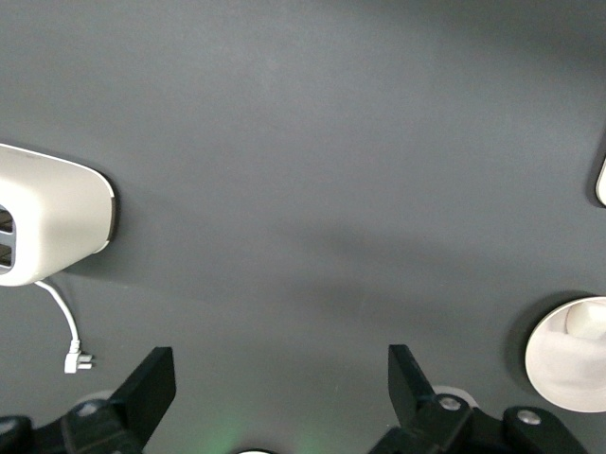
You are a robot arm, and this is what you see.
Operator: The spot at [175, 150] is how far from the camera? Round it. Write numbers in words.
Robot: Fifty-three centimetres.
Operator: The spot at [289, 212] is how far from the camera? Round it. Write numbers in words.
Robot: Fifty-five centimetres.
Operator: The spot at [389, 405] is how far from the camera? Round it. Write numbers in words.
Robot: Sixty-four centimetres.
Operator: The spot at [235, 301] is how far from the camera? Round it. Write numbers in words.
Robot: Fifty-nine centimetres.
